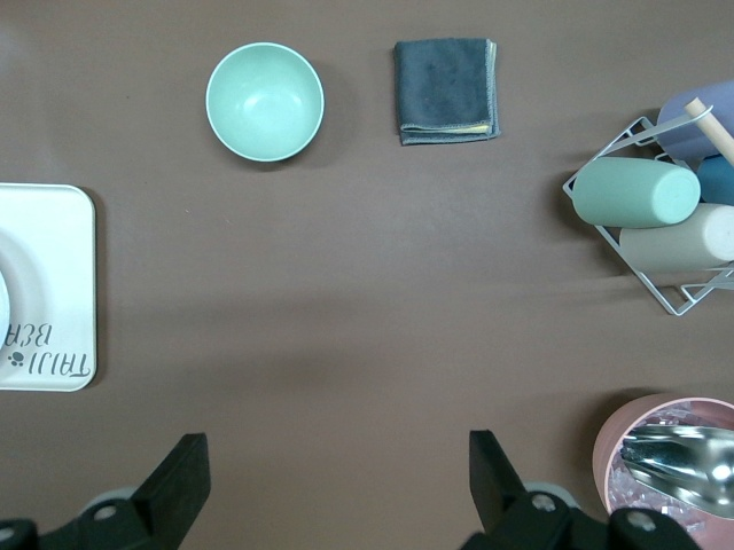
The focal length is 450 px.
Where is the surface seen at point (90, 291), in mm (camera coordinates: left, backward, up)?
(361, -568, -19)

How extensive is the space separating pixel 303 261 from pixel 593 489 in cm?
49.0

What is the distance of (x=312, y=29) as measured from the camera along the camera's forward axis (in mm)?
550

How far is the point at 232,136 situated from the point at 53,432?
45.7cm

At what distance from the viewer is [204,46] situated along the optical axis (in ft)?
1.810

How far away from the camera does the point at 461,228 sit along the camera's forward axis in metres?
0.566

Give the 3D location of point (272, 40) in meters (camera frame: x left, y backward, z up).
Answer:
(0.122, -0.551, 0.296)

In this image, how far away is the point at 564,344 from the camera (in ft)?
1.888

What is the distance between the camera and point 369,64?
1.814 feet

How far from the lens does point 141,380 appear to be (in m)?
0.578

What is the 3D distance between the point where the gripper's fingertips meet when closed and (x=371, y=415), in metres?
0.435

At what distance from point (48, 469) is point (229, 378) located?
275 millimetres

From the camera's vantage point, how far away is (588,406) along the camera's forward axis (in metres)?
0.581

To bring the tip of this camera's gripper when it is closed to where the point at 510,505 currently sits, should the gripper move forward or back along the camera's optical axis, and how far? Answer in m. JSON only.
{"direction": "back", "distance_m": 0.054}

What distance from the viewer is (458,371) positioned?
57.8 centimetres

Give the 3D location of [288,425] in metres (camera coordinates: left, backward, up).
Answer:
(0.107, -0.582, -0.196)

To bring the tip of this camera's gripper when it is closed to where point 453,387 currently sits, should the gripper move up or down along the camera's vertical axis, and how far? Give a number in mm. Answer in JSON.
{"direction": "down", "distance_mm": 86}

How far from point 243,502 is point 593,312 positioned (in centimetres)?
52.5

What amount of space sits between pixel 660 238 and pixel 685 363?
8.88 inches

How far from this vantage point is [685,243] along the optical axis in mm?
429

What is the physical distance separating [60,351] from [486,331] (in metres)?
0.556

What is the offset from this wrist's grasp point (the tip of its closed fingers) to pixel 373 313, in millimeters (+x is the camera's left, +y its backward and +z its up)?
(-15, -409, 12)

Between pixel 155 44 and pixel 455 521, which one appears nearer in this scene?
pixel 155 44
